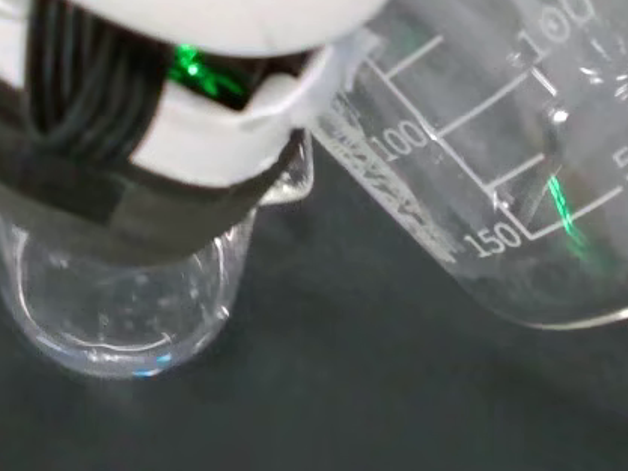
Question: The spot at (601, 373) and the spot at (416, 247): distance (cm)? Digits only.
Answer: 7.0

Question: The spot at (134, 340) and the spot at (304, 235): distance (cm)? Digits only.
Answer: 6.3

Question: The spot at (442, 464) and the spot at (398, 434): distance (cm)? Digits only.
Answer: 1.5

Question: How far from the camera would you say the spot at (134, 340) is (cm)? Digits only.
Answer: 25.6

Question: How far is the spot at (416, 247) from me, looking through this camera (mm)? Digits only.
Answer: 293

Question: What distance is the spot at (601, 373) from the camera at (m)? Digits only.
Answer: 0.285

